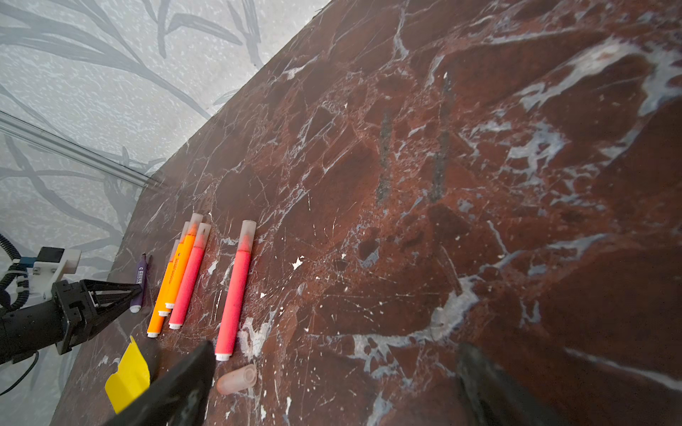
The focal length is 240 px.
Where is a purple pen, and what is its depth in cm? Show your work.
Pixel: (140, 278)
Endpoints: (134, 312), (145, 253)
Size in the image = sqrt((145 - 134)**2 + (312 - 253)**2) = 60 px
True size ~ 11.4 cm
Depth = focal length * true size / size in the image = 240 * 11.4 / 60 = 45.6 cm
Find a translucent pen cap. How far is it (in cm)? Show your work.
Pixel: (247, 234)
Endpoints: (244, 250), (250, 220)
Size in the image = sqrt((250 - 244)**2 + (250 - 220)**2) = 31 px
True size ~ 3.3 cm
Depth = focal length * true size / size in the image = 240 * 3.3 / 31 = 25.5 cm
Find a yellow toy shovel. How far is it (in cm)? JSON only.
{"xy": [126, 385], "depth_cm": 31.7}
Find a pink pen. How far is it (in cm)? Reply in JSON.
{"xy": [188, 283], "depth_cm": 32.0}
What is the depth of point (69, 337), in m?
0.33
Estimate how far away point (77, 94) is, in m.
0.56
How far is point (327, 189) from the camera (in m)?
0.23
